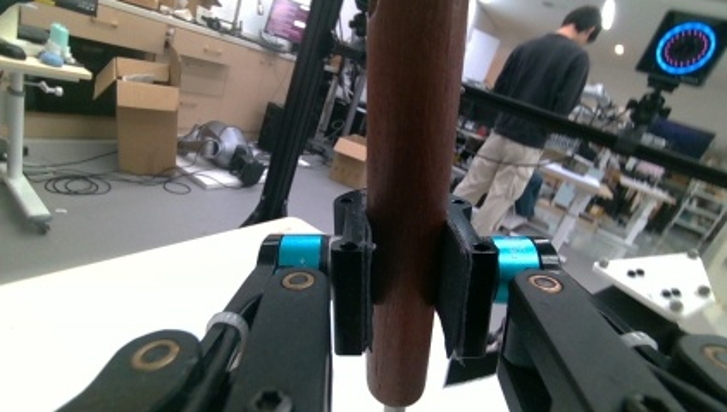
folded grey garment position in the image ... folded grey garment not found
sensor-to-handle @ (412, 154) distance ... 0.3 feet
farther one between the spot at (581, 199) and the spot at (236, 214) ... the spot at (581, 199)
